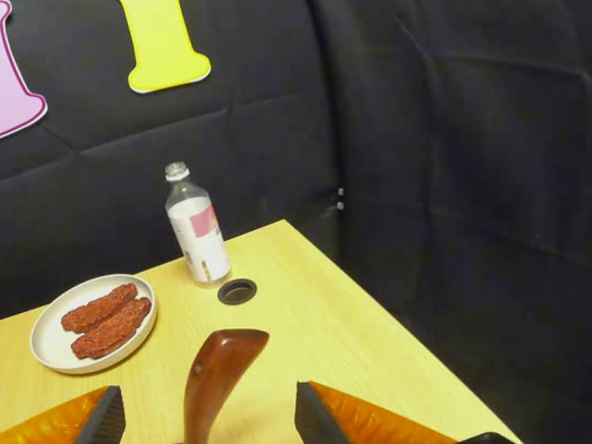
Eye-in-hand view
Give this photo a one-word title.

Tabletop

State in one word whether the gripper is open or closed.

Open

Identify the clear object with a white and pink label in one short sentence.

It is a plastic bottle with a white cap.

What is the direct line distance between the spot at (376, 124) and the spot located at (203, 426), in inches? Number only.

28.8

